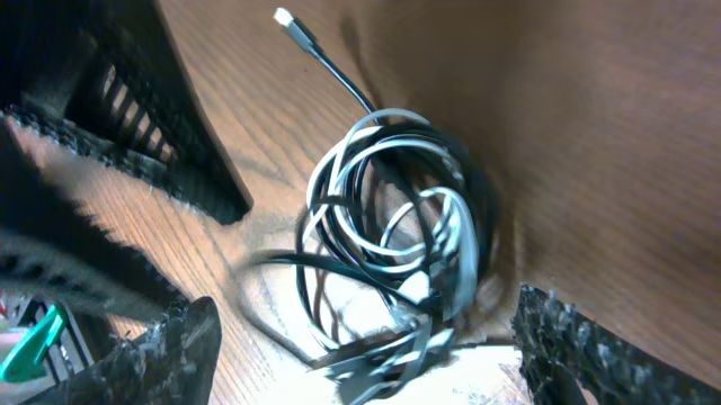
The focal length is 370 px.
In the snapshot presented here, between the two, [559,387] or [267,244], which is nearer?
[559,387]

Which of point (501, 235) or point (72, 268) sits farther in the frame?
point (501, 235)

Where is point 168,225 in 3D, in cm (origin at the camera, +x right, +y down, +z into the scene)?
(-14.6, 1.9, 28.1)

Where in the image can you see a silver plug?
(284, 19)

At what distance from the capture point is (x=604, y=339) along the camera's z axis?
0.069m

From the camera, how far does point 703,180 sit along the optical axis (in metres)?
0.137

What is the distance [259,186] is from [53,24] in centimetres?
16.2

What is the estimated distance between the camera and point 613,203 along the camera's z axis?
0.489ft

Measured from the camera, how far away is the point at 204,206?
0.344 ft

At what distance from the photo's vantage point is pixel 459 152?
17.1 cm

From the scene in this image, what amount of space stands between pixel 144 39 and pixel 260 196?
15.5cm

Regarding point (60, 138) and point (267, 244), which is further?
point (267, 244)

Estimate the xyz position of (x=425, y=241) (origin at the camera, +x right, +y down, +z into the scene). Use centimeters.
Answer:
(3.3, 2.0, 17.8)

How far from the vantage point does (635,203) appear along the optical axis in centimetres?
14.5

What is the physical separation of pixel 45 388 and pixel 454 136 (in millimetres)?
389

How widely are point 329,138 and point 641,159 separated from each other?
0.152 m

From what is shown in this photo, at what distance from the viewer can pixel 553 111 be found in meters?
0.164

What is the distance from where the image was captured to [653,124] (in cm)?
14.6
